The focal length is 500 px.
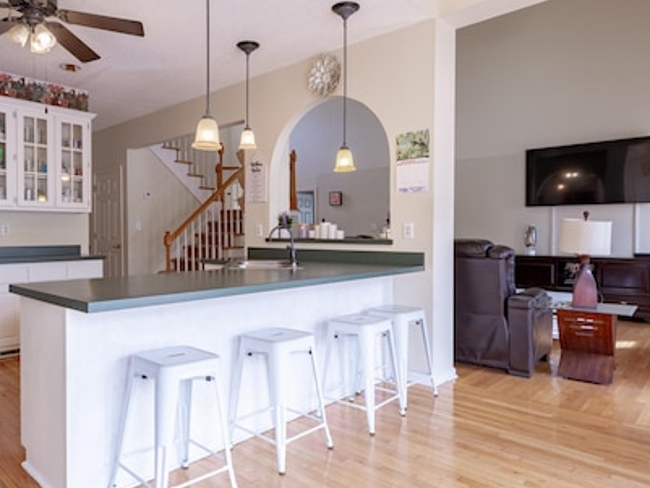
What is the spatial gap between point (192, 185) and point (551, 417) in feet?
18.7

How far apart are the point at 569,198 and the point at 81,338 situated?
6.63 metres

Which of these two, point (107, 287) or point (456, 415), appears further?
point (456, 415)

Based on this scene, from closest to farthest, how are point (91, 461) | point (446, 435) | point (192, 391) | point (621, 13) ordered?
point (91, 461) < point (192, 391) < point (446, 435) < point (621, 13)

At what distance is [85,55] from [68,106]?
2.34 metres

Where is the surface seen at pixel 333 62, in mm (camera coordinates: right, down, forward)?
(54, -1506, 4189)

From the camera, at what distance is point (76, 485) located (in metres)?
1.98

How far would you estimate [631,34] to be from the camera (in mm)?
6699

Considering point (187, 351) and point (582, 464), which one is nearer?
point (187, 351)

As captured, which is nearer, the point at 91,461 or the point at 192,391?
the point at 91,461

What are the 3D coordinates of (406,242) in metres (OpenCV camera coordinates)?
(0.60, -0.01, 3.91)

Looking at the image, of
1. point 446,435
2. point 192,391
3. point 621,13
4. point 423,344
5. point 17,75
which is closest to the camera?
point 192,391

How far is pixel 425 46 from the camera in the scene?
376cm

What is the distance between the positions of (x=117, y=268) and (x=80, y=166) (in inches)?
91.4

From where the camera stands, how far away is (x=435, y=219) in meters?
3.77

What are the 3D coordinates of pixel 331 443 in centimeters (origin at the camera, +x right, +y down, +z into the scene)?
(3, 106, 271)

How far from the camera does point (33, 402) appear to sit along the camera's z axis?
2183mm

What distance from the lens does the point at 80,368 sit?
199cm

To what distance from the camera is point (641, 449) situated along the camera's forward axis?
285 cm

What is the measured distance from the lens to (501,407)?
11.2 feet

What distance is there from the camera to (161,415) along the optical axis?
193cm

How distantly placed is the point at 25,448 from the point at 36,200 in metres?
2.89

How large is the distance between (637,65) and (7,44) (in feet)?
23.1
